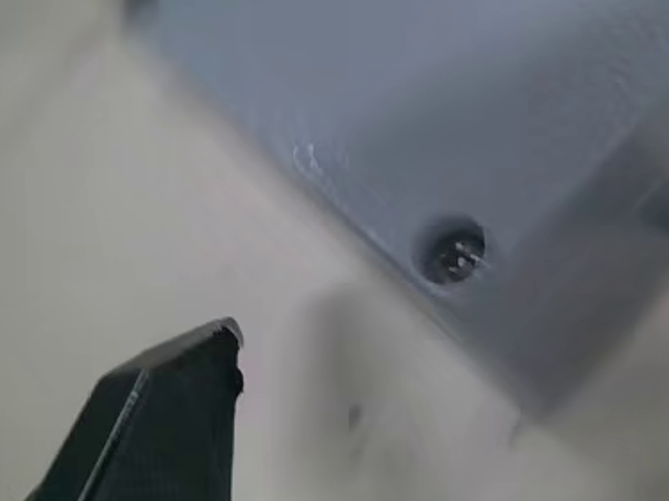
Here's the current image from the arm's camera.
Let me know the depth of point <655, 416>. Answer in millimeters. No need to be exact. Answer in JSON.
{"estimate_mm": 102}

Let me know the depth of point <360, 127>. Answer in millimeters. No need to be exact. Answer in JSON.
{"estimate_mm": 78}

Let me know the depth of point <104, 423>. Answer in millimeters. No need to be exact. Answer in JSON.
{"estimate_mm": 74}

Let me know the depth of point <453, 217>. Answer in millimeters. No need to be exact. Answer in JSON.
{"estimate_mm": 71}

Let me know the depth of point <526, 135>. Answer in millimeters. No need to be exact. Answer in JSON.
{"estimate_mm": 71}

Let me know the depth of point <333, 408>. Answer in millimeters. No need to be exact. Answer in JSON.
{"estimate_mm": 125}

